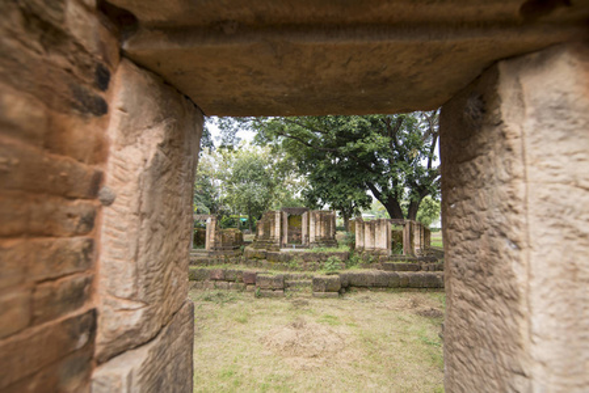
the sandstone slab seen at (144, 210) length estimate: 821mm
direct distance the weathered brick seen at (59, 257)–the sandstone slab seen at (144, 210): 235mm
